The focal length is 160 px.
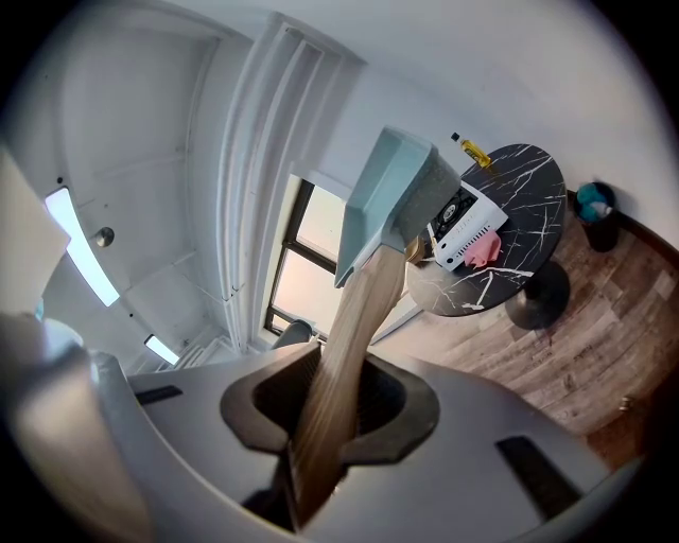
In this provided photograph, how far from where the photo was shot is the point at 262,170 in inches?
48.49

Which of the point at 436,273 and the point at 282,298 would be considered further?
the point at 282,298

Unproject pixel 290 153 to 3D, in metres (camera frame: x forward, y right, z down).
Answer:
(1.197, -0.412, -0.997)

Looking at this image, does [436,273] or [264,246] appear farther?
[264,246]

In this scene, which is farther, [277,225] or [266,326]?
[266,326]

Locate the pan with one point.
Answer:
[387,203]

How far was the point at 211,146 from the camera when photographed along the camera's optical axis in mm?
1175

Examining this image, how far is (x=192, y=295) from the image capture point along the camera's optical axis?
8.564ft

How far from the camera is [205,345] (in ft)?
10.457

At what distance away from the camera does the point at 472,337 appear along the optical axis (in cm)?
88.5

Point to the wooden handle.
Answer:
(350, 339)

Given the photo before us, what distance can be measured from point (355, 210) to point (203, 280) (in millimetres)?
3607

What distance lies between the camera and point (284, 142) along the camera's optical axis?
115.0 cm

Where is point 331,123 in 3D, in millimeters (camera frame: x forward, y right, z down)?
(988, -46, -1107)

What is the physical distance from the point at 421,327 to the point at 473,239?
4.584 feet

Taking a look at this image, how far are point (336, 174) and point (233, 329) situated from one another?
281.0 centimetres

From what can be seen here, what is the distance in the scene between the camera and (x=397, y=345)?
171.8 cm

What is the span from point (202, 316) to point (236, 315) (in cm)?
204.6

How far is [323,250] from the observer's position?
2.042 meters
